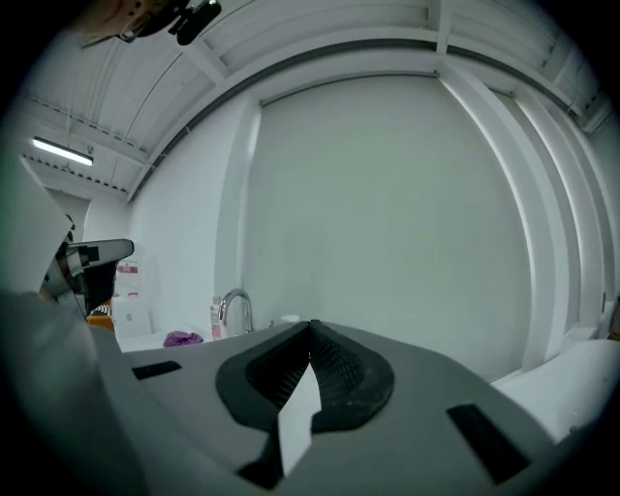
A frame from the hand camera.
How long would a straight line from pixel (x=422, y=322) to the wall panel at pixel (x=387, y=213) be (centimetres)?
45.0
Relative to the camera, is pixel (x=185, y=165) nearer than the wall panel at pixel (x=387, y=213)?
No.
I want the one farther from the camera, pixel (x=326, y=253) or pixel (x=193, y=216).
pixel (x=193, y=216)
Pixel (x=422, y=322) or pixel (x=222, y=284): which one is nearer the camera?
pixel (x=422, y=322)
Compute the depth of pixel (x=263, y=273) in camera coordinates. Report lengths in centimetres.
68.2
What's the range from the camera to pixel (x=427, y=336) (centimetres)?
42.6
